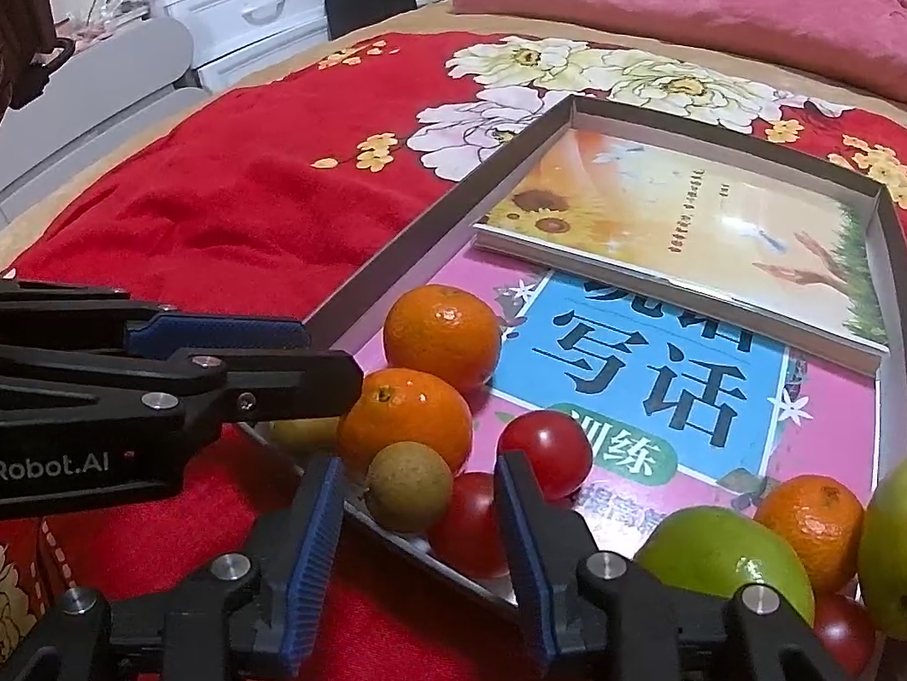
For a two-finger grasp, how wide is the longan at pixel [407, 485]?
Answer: 22 millimeters
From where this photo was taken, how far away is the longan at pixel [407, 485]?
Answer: 123 millimeters
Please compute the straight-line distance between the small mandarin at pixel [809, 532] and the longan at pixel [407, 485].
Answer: 108 millimeters
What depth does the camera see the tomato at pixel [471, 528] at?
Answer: 128 millimeters
